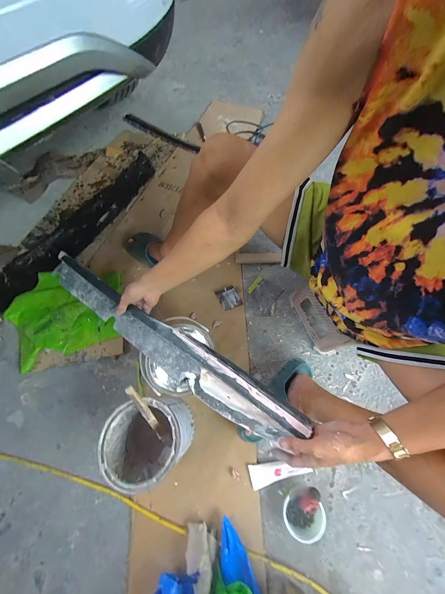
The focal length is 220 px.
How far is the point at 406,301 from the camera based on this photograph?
0.297 meters

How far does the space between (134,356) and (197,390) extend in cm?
35.9

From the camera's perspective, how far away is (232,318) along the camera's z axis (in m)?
0.744

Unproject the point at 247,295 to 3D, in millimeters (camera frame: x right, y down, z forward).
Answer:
(86, -4, 769)

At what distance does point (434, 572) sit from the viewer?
19.76 inches

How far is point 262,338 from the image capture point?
718mm

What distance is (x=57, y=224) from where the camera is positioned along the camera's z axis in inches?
36.54

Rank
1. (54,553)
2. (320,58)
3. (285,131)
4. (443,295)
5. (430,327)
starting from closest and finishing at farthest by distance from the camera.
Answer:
(320,58) → (285,131) → (443,295) → (430,327) → (54,553)

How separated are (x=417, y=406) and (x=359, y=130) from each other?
14.53 inches

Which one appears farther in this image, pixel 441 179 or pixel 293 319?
pixel 293 319

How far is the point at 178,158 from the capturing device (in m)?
1.039

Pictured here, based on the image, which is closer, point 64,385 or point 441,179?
point 441,179

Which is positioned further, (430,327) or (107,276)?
(107,276)

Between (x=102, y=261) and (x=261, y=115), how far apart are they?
1.090 metres

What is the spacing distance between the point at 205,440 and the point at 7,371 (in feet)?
2.253

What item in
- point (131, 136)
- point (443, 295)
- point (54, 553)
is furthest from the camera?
point (131, 136)

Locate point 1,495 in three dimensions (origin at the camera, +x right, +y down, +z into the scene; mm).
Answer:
(-591, 528, 584)

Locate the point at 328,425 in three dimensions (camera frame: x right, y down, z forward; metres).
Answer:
(0.185, 0.224, 0.381)

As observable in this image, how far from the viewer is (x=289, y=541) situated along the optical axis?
1.724 feet

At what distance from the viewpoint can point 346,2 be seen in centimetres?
16.0

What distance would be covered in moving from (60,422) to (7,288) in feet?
1.743

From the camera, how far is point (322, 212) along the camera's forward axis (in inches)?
17.64

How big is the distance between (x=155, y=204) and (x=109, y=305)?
544 millimetres
